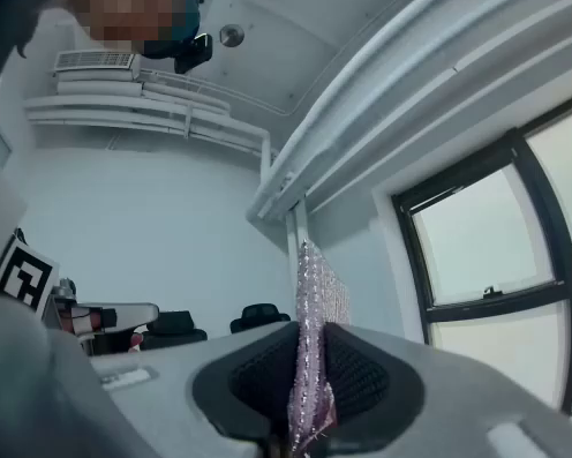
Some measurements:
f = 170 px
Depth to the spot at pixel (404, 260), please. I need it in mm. 967 mm
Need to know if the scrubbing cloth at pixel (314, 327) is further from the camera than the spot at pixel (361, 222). No
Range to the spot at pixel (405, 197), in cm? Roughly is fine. 110 cm
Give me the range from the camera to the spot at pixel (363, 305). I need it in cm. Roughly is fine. 105 cm
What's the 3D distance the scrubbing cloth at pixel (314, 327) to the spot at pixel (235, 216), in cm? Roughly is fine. 181 cm
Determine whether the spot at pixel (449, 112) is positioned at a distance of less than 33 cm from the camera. No
